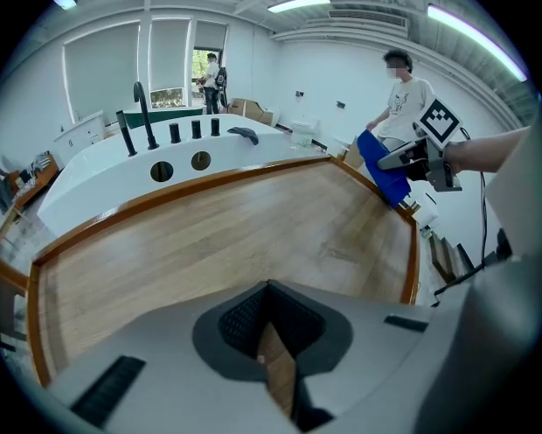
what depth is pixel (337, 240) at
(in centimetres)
Somewhere near 16.1 centimeters.
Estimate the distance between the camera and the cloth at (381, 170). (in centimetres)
Estimated at 23.2 centimeters.
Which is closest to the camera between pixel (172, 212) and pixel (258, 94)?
Pixel (172, 212) is the nearer one.
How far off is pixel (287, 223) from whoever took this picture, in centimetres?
It's roughly 16.1 centimeters from the lens.
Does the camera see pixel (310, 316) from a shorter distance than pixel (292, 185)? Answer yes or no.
Yes.
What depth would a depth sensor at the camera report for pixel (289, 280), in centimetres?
12.5 centimeters.
